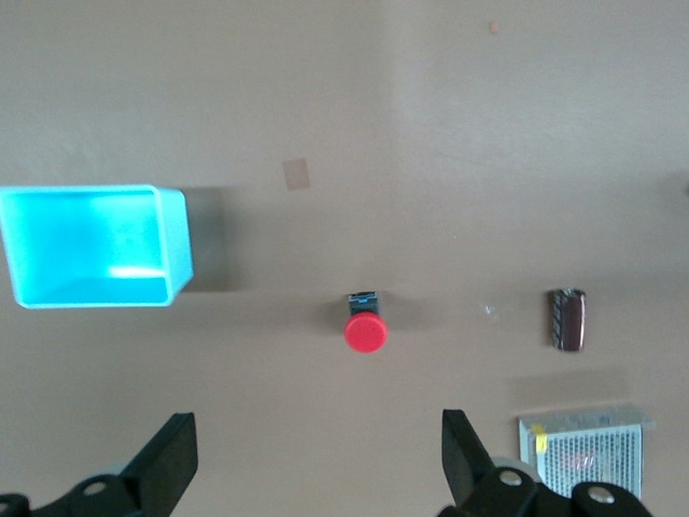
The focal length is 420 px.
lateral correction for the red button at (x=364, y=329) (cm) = right 2.5
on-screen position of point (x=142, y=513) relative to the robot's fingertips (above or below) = below
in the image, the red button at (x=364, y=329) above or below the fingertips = above
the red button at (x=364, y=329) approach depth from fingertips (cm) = 20.9
